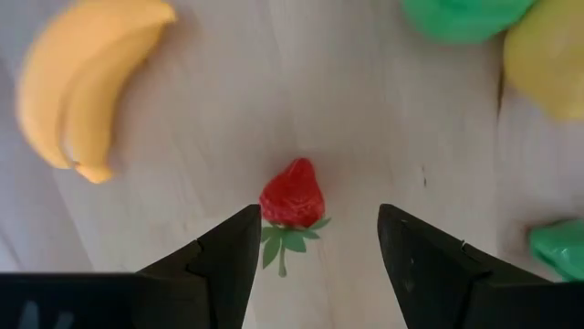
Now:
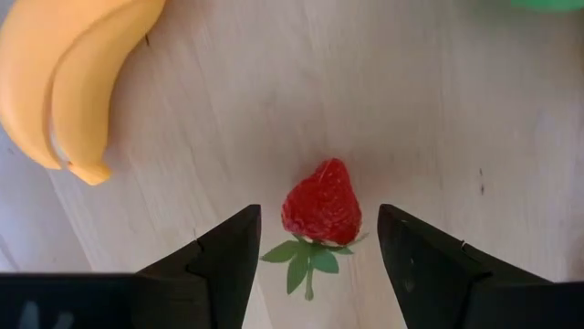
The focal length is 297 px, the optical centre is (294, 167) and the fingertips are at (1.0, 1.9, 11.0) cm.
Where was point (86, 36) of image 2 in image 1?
[92, 63]
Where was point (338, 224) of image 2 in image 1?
[303, 211]
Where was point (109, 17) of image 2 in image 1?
[115, 47]
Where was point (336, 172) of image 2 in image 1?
[303, 168]
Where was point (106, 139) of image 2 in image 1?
[109, 144]
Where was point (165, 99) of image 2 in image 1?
[160, 111]
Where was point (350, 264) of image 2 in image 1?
[316, 245]
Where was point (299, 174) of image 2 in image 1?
[272, 170]
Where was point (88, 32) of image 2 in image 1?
[94, 60]
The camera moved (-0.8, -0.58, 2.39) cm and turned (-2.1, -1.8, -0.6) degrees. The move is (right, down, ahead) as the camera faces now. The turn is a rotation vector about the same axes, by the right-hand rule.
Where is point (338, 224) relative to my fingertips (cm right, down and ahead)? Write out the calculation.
In image 1: (303, 211)
Lens distortion: small
With the camera's turn undone = (303, 211) rotated by (2.1, 1.8, 0.6) degrees = (312, 200)
Shift in x = 312 − 338 = -26 px
Pixels from centre = 312 − 294 = 18 px
Depth = (focal length × move right − pixels from centre × move ahead) / shift = (297 × (-0.8) − 18 × 2.39) / (-26) = (-237.6 − 43.02) / (-26) = -280.62 / (-26) = 10.8 cm
Right of the camera = (x − centre x) × depth / focal length = (338 − 294) × 10.8 / 297 = 1.6 cm
Down from the camera = (y − centre y) × depth / focal length = (224 − 167) × 10.8 / 297 = 2.1 cm
From the fingertips = (right, down, depth) − fingertips = (1.6, 2.1, 10.8) − (1.0, 1.9, 11.0) = (0.6, 0.2, -0.2) cm
Between the fingers? yes
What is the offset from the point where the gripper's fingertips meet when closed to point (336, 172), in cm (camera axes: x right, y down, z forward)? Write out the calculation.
In image 1: (303, 168)
Lens distortion: small
With the camera's turn undone = (303, 168) rotated by (2.1, 1.8, 0.6) degrees = (312, 157)
Shift in x = 312 − 336 = -24 px
Pixels from centre = 312 − 294 = 18 px
Depth = (focal length × move right − pixels from centre × move ahead) / shift = (297 × (-0.8) − 18 × 2.39) / (-24) = (-237.6 − 43.02) / (-24) = -280.62 / (-24) = 11.7 cm
Right of the camera = (x − centre x) × depth / focal length = (336 − 294) × 11.7 / 297 = 1.7 cm
Down from the camera = (y − centre y) × depth / focal length = (172 − 167) × 11.7 / 297 = 0.2 cm
From the fingertips = (right, down, depth) − fingertips = (1.7, 0.2, 11.7) − (1.0, 1.9, 11.0) = (0.7, -1.7, 0.7) cm
Between the fingers? maybe
